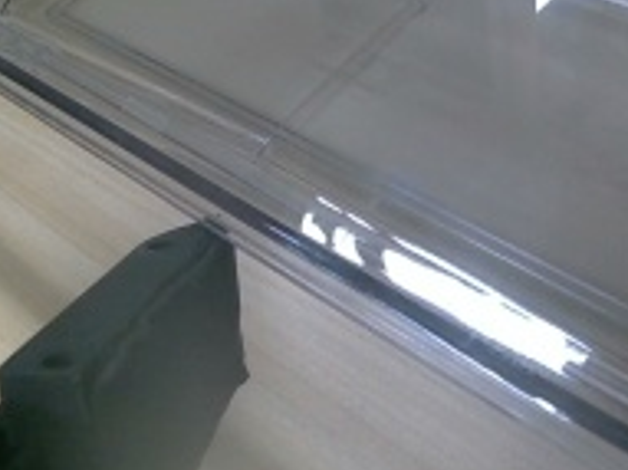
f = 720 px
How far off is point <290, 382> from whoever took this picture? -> 168 millimeters
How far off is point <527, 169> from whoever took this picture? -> 183 millimeters
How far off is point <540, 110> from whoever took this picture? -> 193 millimeters
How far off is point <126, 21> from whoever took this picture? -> 260 millimeters
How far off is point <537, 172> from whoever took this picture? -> 181 millimeters
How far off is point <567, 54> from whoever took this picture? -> 203 millimeters
